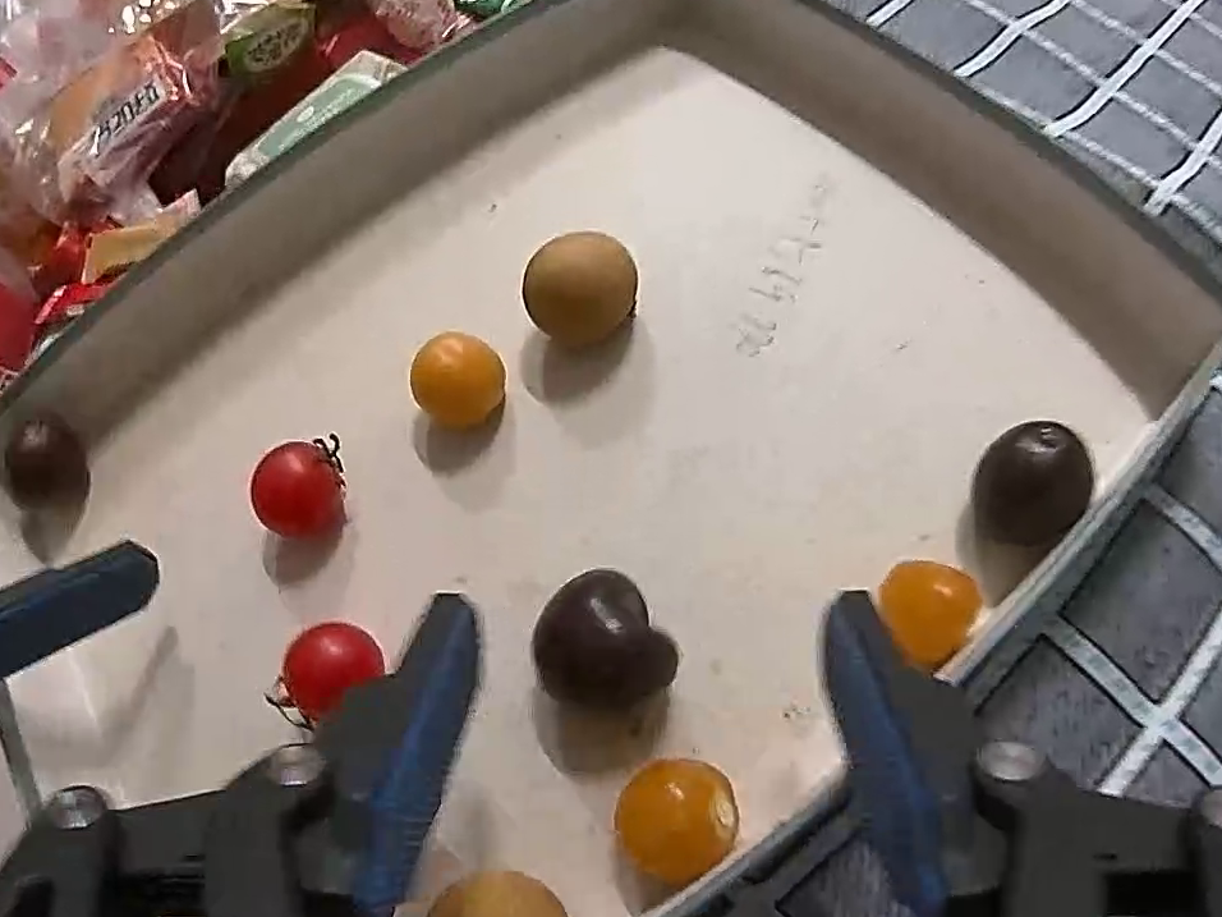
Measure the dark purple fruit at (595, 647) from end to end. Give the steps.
Physical size ~ 2.8 cm
Edge pixels: (557, 591), (639, 712)
Size in pixels = sqrt((639 - 557)**2 + (712 - 591)**2) = 146 px
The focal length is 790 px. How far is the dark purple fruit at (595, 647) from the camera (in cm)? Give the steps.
Depth = focal length * physical size / size in pixels = 790 * 2.8 / 146 = 15.2 cm
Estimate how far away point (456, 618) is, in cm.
10.8
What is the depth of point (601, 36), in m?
0.236
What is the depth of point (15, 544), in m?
0.179
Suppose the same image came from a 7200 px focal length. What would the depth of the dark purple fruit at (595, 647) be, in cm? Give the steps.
Depth = focal length * physical size / size in pixels = 7200 * 2.8 / 146 = 138.1 cm
